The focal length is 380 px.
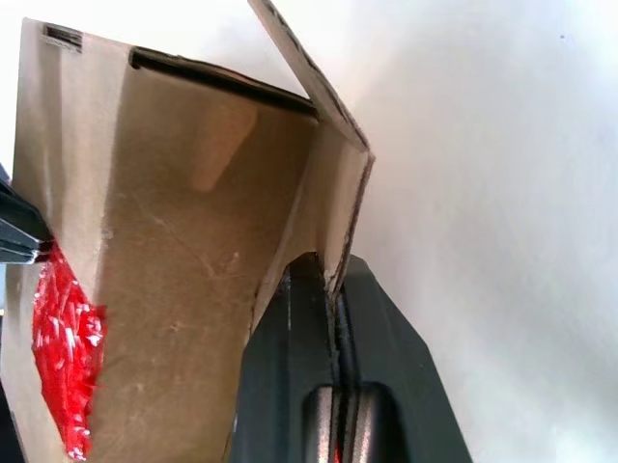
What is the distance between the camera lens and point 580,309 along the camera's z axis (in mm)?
89

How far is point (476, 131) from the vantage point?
0.096 meters

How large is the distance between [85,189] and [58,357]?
2.00 inches

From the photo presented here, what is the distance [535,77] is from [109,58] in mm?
94

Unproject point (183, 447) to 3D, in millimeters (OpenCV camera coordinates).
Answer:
(-36, 66, 114)

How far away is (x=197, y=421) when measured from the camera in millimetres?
114

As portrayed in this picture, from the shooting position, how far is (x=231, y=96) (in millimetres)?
84

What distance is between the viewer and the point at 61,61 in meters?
0.103

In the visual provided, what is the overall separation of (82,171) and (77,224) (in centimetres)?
1.4

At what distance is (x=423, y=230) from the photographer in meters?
0.105

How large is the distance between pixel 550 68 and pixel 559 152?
0.063 feet

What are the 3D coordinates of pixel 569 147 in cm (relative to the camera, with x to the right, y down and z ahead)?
(6.0, -1.9, 8.5)

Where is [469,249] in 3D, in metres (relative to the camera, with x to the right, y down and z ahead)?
(0.043, 0.005, 0.099)

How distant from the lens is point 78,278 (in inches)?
3.75

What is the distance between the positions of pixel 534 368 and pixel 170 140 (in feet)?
0.340

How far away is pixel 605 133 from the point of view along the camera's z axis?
3.20 inches

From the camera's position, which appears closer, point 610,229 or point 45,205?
point 610,229

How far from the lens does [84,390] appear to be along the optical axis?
0.096 m

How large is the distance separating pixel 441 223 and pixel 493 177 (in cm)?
1.7

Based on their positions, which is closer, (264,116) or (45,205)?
(264,116)
